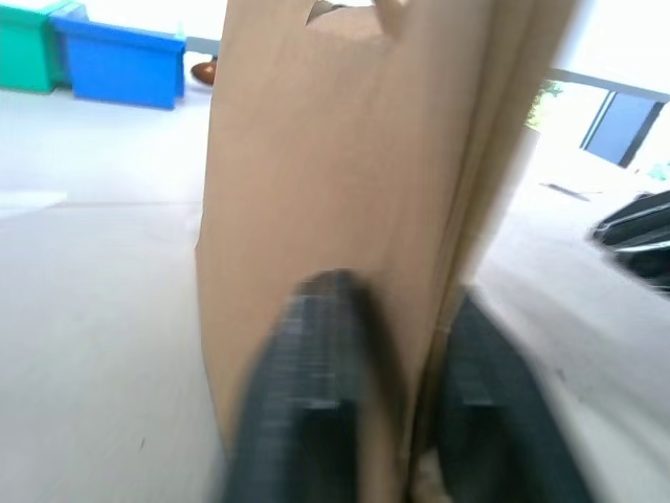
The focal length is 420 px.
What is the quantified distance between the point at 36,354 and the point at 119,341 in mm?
30

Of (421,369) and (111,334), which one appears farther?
(111,334)

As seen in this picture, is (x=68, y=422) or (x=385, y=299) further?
(x=68, y=422)

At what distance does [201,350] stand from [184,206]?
134 mm

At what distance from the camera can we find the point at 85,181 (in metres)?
0.286

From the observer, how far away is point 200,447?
0.146 m

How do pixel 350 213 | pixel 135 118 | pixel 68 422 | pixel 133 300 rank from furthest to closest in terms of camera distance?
pixel 135 118 → pixel 133 300 → pixel 68 422 → pixel 350 213

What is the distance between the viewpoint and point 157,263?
22.9 cm

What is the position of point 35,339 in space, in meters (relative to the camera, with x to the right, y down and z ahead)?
(-0.125, 0.036, 0.170)

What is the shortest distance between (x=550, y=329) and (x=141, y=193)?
28.4cm

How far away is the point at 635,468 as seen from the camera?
18.0 centimetres

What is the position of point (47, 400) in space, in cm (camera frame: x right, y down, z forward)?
(-10.4, 5.4, 14.8)

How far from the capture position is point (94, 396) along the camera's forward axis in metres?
0.154

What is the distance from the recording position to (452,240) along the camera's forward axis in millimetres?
61

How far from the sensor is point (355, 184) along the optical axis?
0.090 metres

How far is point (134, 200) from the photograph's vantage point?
0.914ft

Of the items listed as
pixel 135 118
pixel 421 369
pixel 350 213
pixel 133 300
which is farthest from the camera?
pixel 135 118

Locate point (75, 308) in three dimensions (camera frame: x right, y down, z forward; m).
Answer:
(-0.120, 0.026, 0.189)

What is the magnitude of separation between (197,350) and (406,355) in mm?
140

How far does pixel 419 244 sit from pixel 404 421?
0.029 metres

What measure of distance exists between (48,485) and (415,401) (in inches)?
5.00

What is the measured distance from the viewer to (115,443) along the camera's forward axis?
0.141m

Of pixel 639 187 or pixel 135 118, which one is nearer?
pixel 135 118
